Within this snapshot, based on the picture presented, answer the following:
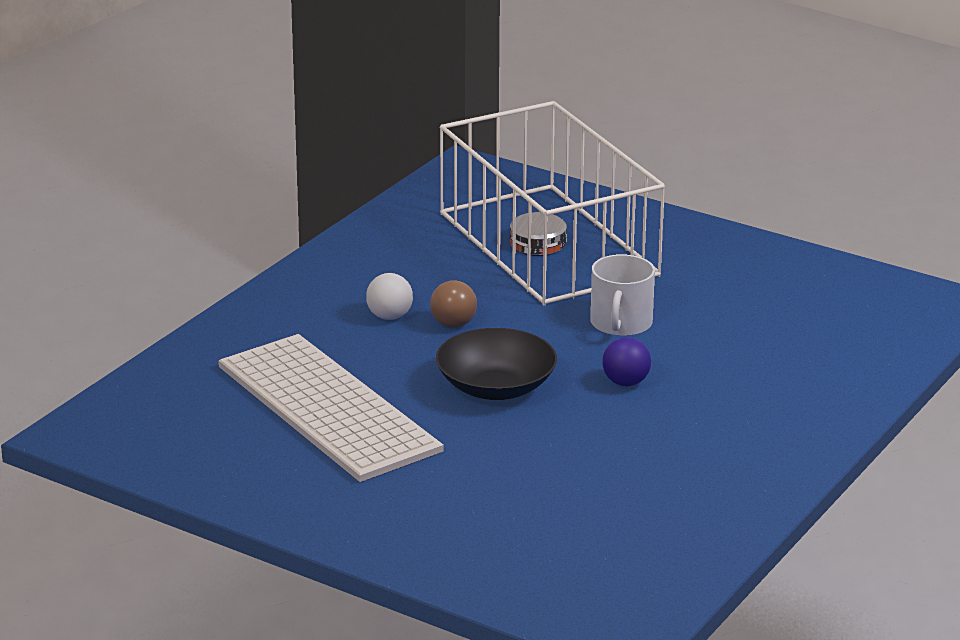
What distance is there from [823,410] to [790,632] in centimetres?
90.2

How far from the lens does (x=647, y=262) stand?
361.8 centimetres

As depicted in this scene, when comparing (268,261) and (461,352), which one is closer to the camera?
(461,352)

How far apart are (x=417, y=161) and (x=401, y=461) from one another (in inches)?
66.42

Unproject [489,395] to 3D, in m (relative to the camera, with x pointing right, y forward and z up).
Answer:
(0.013, 3.399, -0.101)

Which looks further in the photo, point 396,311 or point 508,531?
point 396,311

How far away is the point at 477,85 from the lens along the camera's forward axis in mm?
4800

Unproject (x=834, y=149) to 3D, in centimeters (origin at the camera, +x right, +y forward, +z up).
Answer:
(81.9, 587.7, 39.4)

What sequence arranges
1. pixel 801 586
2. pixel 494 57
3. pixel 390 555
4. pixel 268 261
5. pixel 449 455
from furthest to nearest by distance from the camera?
1. pixel 268 261
2. pixel 494 57
3. pixel 801 586
4. pixel 449 455
5. pixel 390 555

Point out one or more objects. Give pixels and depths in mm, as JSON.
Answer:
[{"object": "keyboard", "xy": [331, 407], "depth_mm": 3389}]

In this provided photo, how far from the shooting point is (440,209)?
3.925 m

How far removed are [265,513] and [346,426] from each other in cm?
20.7

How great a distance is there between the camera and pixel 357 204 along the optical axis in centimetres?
503.0

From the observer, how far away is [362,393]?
342.2 centimetres

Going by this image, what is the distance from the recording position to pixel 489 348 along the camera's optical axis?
11.555 feet

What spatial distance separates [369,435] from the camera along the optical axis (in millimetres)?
3328

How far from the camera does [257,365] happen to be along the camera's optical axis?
3486mm

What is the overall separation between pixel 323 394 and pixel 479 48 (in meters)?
1.495
